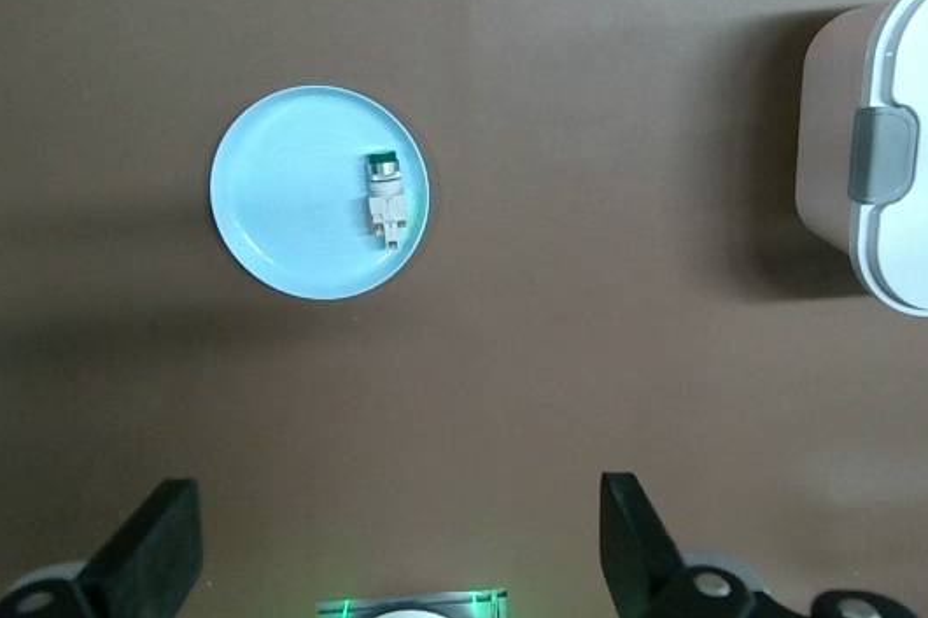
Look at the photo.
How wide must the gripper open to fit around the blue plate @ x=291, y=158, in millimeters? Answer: 185 millimeters
